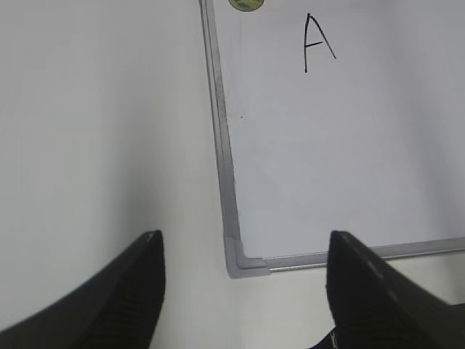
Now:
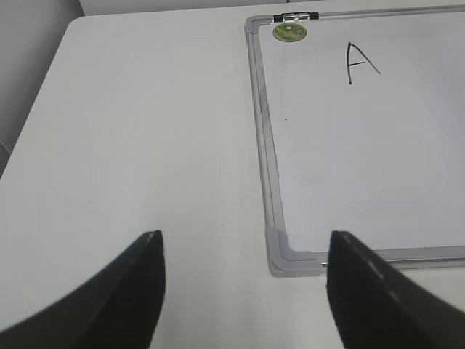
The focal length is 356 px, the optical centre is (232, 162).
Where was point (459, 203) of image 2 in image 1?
[386, 204]
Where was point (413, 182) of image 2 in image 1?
[350, 185]
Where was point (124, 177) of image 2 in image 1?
[88, 188]
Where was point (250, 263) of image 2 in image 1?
[211, 269]
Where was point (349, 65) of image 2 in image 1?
[306, 45]
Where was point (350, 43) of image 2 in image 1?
[309, 15]
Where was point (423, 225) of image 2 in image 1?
[354, 226]
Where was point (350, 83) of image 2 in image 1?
[305, 70]
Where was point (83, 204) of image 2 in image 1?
[53, 219]
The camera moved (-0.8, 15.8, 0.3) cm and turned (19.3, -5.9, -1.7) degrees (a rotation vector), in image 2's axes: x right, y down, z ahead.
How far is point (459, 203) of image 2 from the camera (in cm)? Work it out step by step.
Same point in image 1: (386, 204)
Lens distortion: small
Corrected for the turn = (386, 204) rotated by (-19.3, 5.9, 1.7) degrees = (449, 349)
Shift in y = 349 − 203 = 146 px
Pixels from centre = 349 − 162 = 187 px
Depth = (focal length × move down − pixels from centre × move ahead) / shift = (356 × 15.8 − 187 × 0.3) / 146 = (5624.8 − 56.1) / 146 = 5568.7 / 146 = 38.1 cm
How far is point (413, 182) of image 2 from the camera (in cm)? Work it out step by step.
Same point in image 1: (350, 185)
Lens distortion: small
Corrected for the turn = (350, 185) rotated by (-19.3, 5.9, 1.7) degrees = (402, 322)
Shift in y = 322 − 182 = 140 px
Pixels from centre = 322 − 162 = 160 px
Depth = (focal length × move down − pixels from centre × move ahead) / shift = (356 × 15.8 − 160 × 0.3) / 140 = (5624.8 − 48) / 140 = 5576.8 / 140 = 39.8 cm
